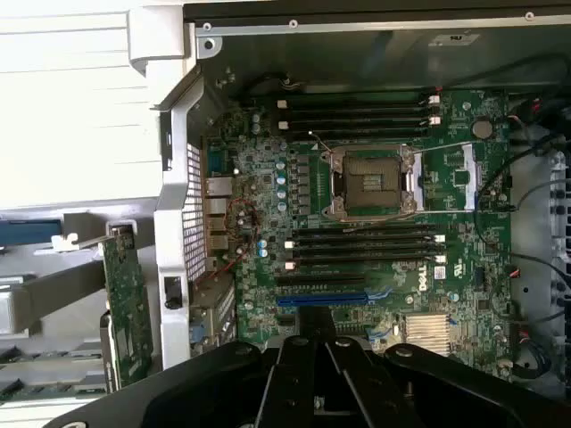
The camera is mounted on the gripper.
Input: how about the open computer case @ (x=174, y=205), is it farther than 30 centimetres from the camera
Output: No.
Input: Distance from camera to the green motherboard @ (x=464, y=308) minus distance to the spot at (x=201, y=242): what is it? A rough figure will do.
Output: About 6 centimetres.
Input: Using depth, how far is the open computer case @ (x=174, y=205) from the spot at (x=301, y=93)? A rough figure will do.
Output: About 21 centimetres apart.
Input: Which is closer: the spot at (x=295, y=395), the spot at (x=301, y=93)?
Output: It's the spot at (x=295, y=395).
Input: From the camera's point of view, is the spot at (x=82, y=155) more than 47 centimetres away?
Output: No.
Input: What distance is the spot at (x=359, y=282) from the camera at? A rough figure will do.
Output: It's roughly 36 centimetres from the lens.
